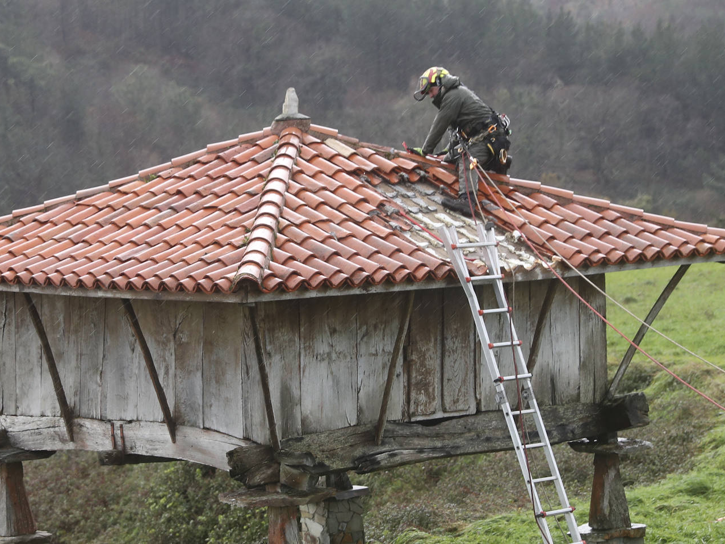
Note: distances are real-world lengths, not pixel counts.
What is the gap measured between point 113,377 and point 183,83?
2302 inches

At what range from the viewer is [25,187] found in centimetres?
5799

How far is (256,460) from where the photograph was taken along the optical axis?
37.4ft

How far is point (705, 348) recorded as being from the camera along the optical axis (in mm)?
30476

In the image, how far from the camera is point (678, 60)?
69203 millimetres

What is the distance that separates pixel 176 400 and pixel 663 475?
1245cm

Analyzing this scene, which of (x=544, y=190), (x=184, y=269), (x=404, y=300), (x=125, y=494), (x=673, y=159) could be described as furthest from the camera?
(x=673, y=159)

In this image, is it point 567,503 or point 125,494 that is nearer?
point 567,503

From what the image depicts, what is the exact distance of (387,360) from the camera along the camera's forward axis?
12.5 meters

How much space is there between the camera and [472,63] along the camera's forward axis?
230 ft

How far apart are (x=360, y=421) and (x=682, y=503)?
906cm

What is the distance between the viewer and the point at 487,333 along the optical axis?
12962mm

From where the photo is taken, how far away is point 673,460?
24.2m

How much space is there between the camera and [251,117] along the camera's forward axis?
6818 cm

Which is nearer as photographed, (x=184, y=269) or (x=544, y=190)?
(x=184, y=269)

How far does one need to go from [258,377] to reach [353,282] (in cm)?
134

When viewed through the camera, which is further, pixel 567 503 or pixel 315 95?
pixel 315 95

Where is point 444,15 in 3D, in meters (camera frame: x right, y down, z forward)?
(3.13, -9.80, 71.75)

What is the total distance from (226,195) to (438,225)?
58.3 inches

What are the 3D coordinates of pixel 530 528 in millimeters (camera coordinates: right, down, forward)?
(1856, 2837, 20721)

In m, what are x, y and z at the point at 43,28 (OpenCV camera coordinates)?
(-11.86, -9.08, 69.86)

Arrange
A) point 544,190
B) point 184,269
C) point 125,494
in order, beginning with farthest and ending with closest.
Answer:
point 125,494
point 544,190
point 184,269

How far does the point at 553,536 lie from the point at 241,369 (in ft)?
32.2
